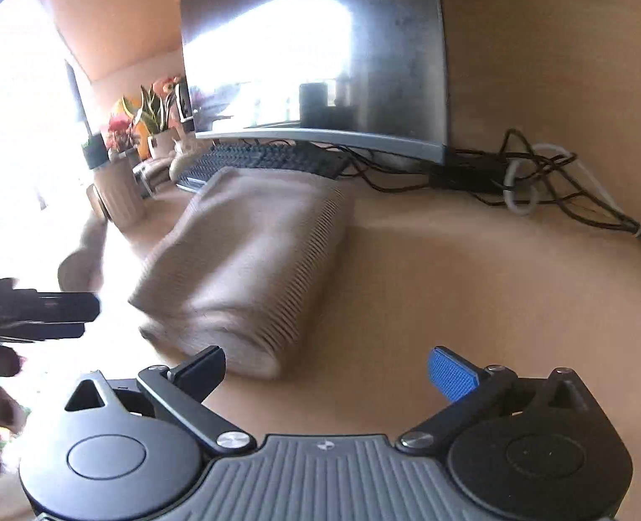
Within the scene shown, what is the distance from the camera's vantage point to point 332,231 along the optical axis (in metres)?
0.246

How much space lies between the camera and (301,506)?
3.9 centimetres

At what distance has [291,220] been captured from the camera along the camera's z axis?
240 millimetres

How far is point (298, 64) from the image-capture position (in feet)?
1.098

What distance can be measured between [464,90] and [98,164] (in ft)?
2.156

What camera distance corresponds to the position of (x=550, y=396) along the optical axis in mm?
64

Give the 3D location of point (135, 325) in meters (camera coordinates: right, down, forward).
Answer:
(-0.158, 0.053, 0.228)

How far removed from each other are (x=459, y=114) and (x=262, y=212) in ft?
0.900

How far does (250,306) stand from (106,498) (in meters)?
0.137

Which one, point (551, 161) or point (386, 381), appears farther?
point (551, 161)

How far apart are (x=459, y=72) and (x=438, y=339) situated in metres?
0.324

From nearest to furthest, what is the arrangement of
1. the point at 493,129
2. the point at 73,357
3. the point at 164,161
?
the point at 73,357, the point at 493,129, the point at 164,161

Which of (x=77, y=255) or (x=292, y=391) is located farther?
(x=77, y=255)

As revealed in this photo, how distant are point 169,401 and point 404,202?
0.309m

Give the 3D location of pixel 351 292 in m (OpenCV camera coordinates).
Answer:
(0.022, 0.022, 0.220)

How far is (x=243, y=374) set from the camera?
172 mm

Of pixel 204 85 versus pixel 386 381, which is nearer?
pixel 386 381

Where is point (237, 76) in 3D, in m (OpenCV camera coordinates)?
(-0.143, -0.318, 0.458)

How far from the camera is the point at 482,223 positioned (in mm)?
272

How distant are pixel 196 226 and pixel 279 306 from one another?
0.123 metres

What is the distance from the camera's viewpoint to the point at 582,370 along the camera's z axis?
4.92 inches

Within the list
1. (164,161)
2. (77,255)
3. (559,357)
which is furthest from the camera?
(164,161)

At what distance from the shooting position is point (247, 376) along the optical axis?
171mm
